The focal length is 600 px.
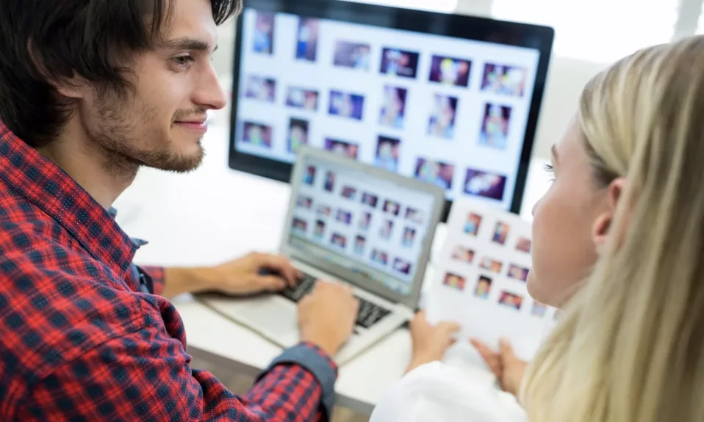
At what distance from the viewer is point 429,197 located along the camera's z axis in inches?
40.1

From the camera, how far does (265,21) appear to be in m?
1.22

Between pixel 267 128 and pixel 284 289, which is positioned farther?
pixel 267 128

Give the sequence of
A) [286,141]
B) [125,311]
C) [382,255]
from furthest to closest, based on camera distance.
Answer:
[286,141] > [382,255] > [125,311]

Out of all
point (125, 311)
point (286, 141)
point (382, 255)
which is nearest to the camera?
point (125, 311)

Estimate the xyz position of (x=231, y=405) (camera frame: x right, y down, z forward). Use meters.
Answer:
(-0.15, 0.24, 0.73)

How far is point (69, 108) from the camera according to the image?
2.35 feet

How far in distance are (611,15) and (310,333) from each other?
1.53m

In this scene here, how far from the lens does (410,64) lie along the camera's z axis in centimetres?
112

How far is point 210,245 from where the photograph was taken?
4.06 feet

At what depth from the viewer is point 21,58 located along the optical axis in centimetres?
69

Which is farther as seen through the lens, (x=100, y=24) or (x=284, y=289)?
(x=284, y=289)

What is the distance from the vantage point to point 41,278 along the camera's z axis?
1.86 ft

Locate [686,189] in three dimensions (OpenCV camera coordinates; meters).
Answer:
(0.27, -0.02, 0.48)

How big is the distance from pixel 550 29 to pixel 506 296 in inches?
17.7

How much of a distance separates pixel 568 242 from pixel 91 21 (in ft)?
1.84

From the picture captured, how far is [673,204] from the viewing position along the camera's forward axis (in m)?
0.48

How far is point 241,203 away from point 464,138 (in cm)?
60

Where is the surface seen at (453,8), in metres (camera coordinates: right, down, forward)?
(0.33, -0.67, 1.96)

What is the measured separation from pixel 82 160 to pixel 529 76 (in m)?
0.73

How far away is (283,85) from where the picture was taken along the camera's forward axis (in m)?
1.25

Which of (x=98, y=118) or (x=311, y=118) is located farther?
(x=311, y=118)

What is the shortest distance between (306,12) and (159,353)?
0.78 meters
